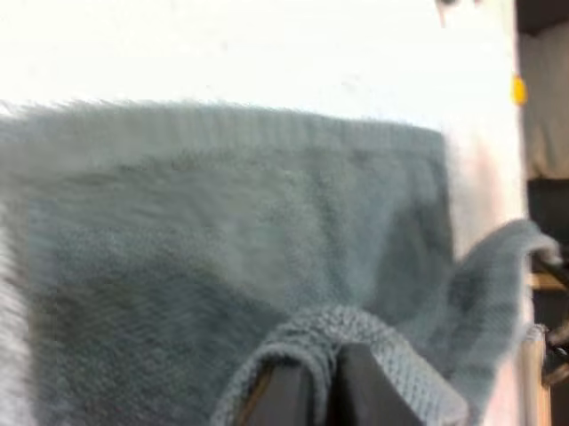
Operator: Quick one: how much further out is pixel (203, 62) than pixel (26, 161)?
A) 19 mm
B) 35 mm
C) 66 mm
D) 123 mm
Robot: C
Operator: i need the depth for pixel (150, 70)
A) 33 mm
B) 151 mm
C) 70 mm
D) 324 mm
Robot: B
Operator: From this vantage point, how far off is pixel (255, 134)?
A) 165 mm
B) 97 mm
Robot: A
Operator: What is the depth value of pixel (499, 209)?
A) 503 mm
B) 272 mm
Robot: A
